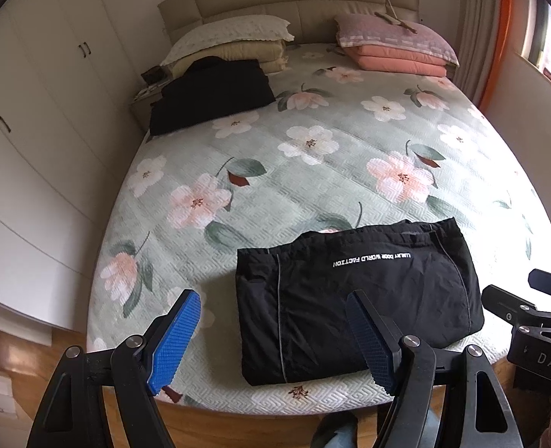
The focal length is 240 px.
### Looking at this photo, what's the depth of the floral bed at (x=319, y=167) (millimeters)? A rough figure will do. Digits only.
684

### If I'm looking through this camera, how far away is the point at (x=272, y=88) (millimeters)? A rough figure will do. Digits only.
996

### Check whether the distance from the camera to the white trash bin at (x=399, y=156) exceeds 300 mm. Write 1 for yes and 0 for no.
no white trash bin in this image

